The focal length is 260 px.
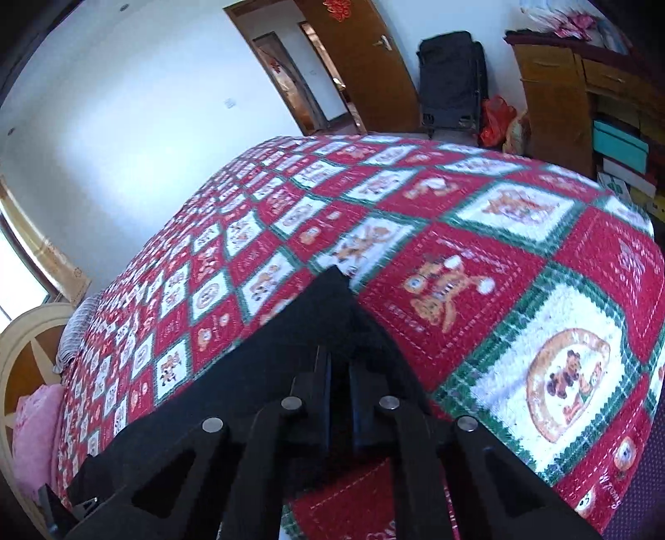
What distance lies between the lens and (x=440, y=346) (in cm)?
11.5

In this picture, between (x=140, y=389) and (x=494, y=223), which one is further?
(x=140, y=389)

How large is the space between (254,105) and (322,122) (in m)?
1.998

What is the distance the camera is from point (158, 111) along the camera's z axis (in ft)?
4.653

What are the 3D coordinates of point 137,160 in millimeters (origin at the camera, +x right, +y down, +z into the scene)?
(-1743, -1112, 1540)

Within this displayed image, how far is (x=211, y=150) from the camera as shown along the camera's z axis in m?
1.858

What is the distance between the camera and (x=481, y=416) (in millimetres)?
80

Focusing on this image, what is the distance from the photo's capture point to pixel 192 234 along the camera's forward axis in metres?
0.625

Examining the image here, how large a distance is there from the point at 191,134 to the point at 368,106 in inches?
71.24

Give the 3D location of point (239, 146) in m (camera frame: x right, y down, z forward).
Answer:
(-0.876, -1.271, 1.965)

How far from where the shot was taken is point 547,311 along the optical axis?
9.0 centimetres

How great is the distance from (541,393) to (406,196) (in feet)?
0.722

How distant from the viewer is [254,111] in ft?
6.069

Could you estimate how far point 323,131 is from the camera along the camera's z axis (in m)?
3.578

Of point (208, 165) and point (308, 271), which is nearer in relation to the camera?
point (308, 271)

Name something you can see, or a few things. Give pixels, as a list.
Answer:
- pants (265, 374)
- black bag (451, 79)
- wooden dresser (552, 96)
- pink pillow (35, 428)

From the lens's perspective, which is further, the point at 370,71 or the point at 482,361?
the point at 370,71

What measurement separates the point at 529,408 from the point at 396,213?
0.197 m
